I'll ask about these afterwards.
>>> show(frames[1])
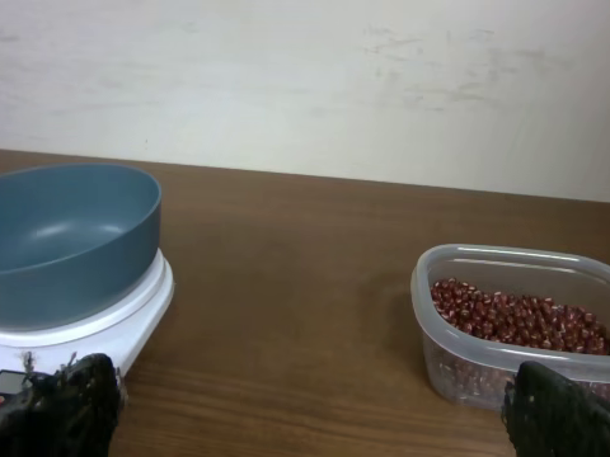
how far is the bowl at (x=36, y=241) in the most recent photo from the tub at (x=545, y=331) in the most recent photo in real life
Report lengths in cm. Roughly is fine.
42cm
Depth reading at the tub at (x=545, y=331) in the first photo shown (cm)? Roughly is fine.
29cm
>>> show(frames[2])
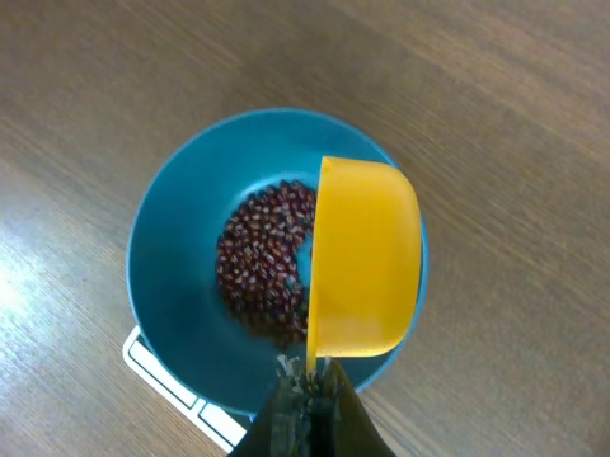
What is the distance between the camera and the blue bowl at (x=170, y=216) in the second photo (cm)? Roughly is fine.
26cm
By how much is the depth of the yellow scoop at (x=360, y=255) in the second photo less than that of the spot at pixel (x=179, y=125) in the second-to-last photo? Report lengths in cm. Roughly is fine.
53cm
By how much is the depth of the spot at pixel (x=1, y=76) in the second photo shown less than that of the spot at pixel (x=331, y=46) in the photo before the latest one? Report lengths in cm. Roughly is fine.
14cm
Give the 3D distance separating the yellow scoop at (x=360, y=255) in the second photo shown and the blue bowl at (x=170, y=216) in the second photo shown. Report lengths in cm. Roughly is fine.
20cm
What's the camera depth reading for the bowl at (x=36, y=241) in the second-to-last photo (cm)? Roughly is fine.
36cm
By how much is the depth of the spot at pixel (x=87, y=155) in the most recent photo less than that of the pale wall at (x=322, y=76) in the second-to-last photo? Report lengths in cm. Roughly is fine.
19cm
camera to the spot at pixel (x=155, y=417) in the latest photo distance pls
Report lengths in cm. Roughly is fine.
33cm
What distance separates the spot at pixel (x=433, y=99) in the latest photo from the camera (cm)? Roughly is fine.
33cm
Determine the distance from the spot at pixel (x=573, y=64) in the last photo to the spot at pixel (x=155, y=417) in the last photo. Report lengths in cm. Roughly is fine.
43cm
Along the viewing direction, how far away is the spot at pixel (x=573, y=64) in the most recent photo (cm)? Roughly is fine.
31cm
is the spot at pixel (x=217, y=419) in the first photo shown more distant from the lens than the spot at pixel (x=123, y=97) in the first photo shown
No
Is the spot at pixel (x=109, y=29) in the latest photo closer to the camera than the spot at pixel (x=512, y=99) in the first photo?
Yes
